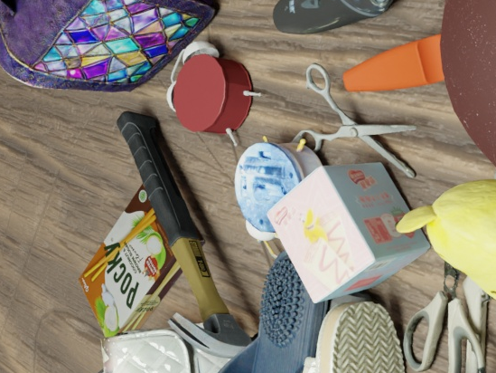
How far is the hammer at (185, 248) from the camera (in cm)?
89.7
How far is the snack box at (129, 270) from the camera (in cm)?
99.0
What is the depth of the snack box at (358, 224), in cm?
73.0
